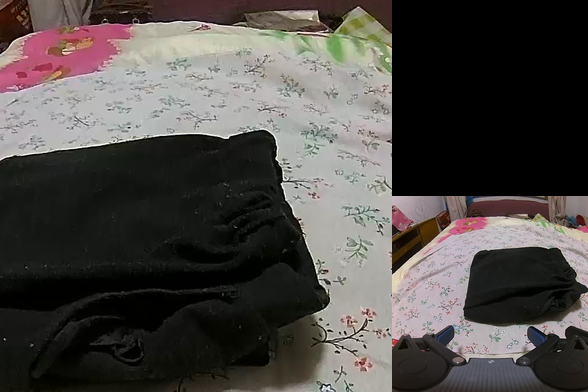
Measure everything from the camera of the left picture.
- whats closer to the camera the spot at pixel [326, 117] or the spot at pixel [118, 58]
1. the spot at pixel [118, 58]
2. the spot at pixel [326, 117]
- 2
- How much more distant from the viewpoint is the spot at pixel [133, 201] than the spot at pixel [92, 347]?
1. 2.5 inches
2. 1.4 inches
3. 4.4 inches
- 3
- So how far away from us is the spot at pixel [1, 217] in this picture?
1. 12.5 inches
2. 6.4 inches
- 1
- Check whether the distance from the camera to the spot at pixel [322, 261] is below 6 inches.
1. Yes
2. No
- 2
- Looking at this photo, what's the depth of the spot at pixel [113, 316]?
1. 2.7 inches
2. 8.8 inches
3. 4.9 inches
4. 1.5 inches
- 2
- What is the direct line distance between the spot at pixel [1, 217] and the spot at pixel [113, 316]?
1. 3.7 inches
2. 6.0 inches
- 2
